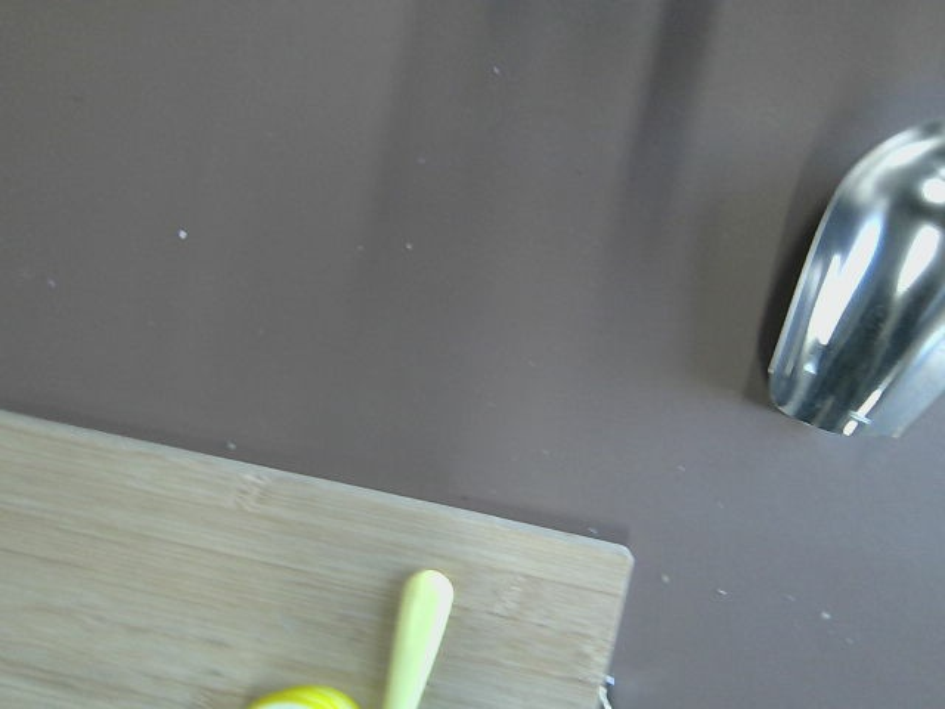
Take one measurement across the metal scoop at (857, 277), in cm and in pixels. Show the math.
True span ≈ 12.3 cm
Endpoints: (857, 164), (857, 433)
Apparent span = 433 − 164 = 269 px
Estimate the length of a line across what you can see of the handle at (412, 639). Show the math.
True span ≈ 2.2 cm
Endpoints: (394, 636), (439, 645)
Apparent span = √((439 − 394)² + (645 − 636)²) = 46 px
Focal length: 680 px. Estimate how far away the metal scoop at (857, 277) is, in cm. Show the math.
Depth = focal length × true span / apparent span = 680 × 12.3 / 269 = 31.1 cm
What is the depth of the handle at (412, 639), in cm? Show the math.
Depth = focal length × true span / apparent span = 680 × 2.2 / 46 = 32.5 cm
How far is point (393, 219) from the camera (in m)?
0.340
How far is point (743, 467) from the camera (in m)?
0.338
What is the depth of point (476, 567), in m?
0.327
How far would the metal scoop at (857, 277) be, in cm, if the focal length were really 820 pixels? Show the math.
Depth = focal length × true span / apparent span = 820 × 12.3 / 269 = 37.5 cm
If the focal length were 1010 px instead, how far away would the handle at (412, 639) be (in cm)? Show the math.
Depth = focal length × true span / apparent span = 1010 × 2.2 / 46 = 48.3 cm
